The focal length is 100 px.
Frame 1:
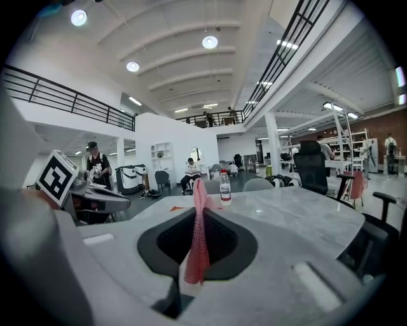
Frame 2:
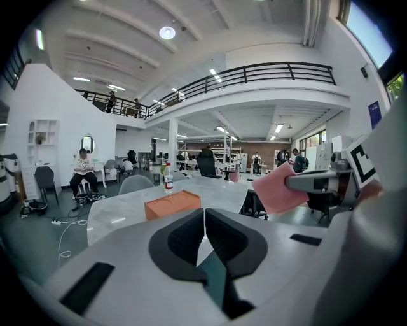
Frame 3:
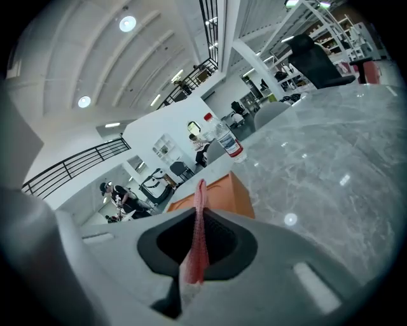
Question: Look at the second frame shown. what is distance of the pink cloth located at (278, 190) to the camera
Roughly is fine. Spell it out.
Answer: seventeen centimetres

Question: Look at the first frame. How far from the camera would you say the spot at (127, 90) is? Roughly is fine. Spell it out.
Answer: three hundred thirty-eight centimetres

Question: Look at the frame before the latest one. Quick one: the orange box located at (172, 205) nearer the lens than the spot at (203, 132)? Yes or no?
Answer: yes

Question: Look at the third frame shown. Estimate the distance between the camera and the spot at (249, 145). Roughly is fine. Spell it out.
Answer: forty-two centimetres

